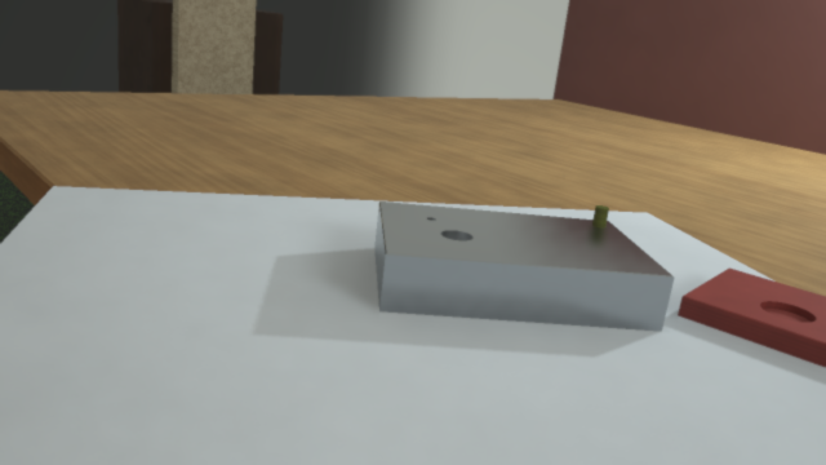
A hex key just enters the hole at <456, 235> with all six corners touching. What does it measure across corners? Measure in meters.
0.016 metres.
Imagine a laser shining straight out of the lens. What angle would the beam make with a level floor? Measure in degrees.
17°.
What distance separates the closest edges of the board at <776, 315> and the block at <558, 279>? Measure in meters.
0.017 metres.
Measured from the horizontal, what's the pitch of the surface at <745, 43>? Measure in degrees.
90°.
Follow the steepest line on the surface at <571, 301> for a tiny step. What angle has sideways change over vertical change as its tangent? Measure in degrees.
0°.
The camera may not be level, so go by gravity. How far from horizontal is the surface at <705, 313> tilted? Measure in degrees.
90°.
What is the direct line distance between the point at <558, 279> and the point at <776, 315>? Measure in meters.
0.120 metres.
